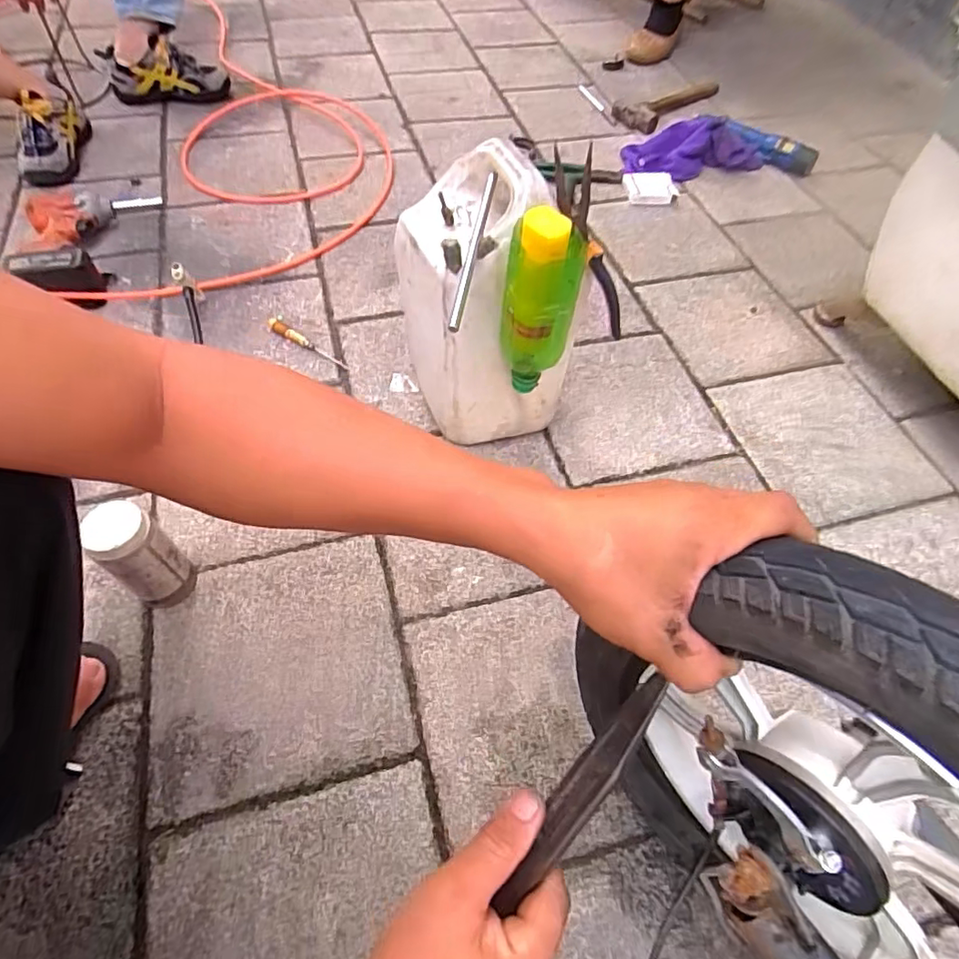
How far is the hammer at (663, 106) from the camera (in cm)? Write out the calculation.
Opposite edges: (611, 116), (719, 90)
Real size across the line of sight ≈ 26.0 cm
Size in pixels = √((719 - 611)² + (116 - 90)²) = 111 px
Focal length ≈ 570 px
Depth = focal length · real size / size in pixels = 570 · 26.0 / 111 = 133.5 cm
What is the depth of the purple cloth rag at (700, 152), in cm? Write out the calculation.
Opposite edges: (622, 168), (755, 146)
Real size across the line of sight ≈ 28.1 cm
Size in pixels = √((755 - 622)² + (168 - 146)²) = 135 px
Depth = focal length · real size / size in pixels = 570 · 28.1 / 135 = 118.6 cm
